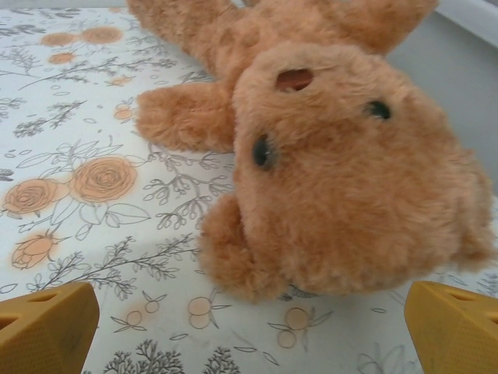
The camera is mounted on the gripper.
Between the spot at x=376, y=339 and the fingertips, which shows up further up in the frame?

The fingertips

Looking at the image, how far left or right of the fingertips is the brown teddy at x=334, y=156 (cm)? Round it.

Right by 3 cm

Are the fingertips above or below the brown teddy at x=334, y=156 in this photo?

Below

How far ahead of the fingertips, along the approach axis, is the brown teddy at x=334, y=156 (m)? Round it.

0.04 m

